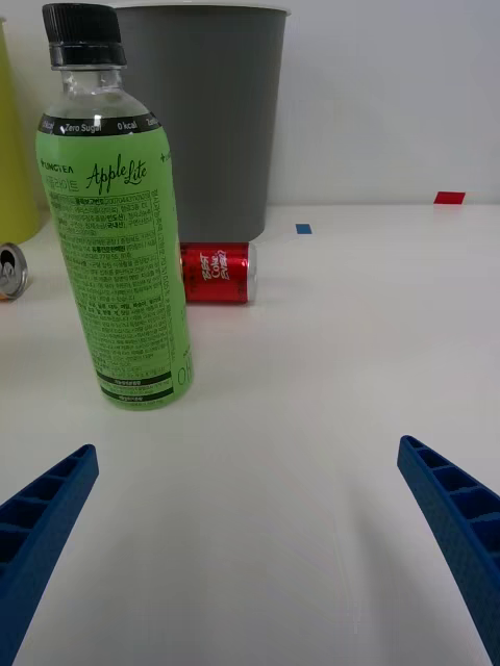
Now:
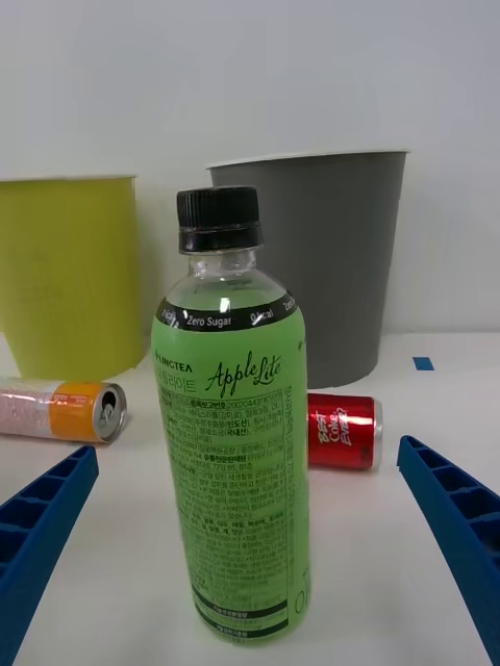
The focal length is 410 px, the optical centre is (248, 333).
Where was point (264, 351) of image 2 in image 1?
[131, 155]
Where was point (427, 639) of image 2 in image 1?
[273, 393]
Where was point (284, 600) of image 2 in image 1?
[168, 372]
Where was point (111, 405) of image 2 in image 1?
[11, 264]
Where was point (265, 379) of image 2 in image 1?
[134, 179]
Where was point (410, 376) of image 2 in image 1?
[292, 239]
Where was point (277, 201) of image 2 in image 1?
[160, 55]
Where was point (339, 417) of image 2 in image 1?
[219, 258]
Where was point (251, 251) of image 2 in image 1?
[116, 71]
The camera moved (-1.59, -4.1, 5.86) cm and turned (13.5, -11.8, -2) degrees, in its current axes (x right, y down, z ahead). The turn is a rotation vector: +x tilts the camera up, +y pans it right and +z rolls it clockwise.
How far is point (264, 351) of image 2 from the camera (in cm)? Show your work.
In image 1: (131, 155)
Lens distortion: small
Corrected for the turn = (131, 155) rotated by (-13.5, 11.8, 2) degrees = (228, 263)
Shift in y = 263 - 351 = -88 px
Pixels from centre = 263 - 333 = -70 px
Depth = (focal length · move down - pixels from centre · move ahead) / shift = (410 · (-4.1) - (-70) · 5.86) / (-88) = (-1681 - (-410.2)) / (-88) = -1270.8 / (-88) = 14.4 cm
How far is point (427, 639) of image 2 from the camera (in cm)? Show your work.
In image 1: (273, 393)
Lens distortion: small
Corrected for the turn = (273, 393) rotated by (-13.5, 11.8, 2) degrees = (361, 504)
Shift in y = 504 - 639 = -135 px
Pixels from centre = 504 - 333 = 171 px
Depth = (focal length · move down - pixels from centre · move ahead) / shift = (410 · (-4.1) - 171 · 5.86) / (-135) = (-1681 - 1002.06) / (-135) = -2683.06 / (-135) = 19.9 cm
